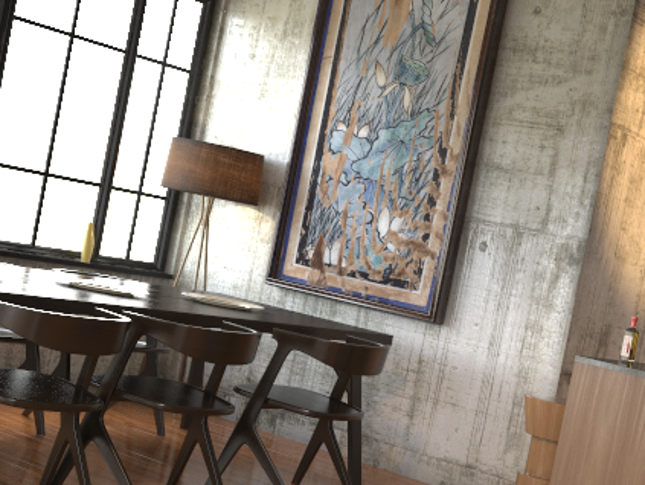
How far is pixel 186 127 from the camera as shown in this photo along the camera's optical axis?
11112 mm

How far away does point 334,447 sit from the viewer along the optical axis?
8.18 metres

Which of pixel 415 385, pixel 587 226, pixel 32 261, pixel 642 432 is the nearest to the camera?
pixel 642 432

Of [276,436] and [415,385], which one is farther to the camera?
[276,436]

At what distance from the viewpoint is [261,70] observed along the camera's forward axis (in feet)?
35.5

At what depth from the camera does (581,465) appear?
5651mm

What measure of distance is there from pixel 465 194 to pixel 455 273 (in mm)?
557

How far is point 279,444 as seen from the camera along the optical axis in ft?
32.3

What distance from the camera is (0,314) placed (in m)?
6.10

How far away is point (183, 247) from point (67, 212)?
3.65 ft

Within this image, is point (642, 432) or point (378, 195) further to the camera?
point (378, 195)

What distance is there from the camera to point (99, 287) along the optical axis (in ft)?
26.3

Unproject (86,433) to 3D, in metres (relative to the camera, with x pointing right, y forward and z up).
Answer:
(-1.19, 6.91, -0.97)

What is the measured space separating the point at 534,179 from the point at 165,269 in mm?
3505

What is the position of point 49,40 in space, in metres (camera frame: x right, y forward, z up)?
(-1.96, 10.05, 1.45)

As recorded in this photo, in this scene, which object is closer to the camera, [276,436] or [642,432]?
[642,432]

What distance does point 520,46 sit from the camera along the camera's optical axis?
9273mm

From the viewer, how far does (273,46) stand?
10768 millimetres

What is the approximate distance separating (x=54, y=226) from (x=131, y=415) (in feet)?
5.11

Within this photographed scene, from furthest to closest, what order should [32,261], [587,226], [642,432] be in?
[32,261] → [587,226] → [642,432]

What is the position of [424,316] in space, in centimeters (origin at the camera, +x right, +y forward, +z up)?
(71, 935, -51)

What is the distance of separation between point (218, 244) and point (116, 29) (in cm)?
183

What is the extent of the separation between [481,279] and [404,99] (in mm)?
1477
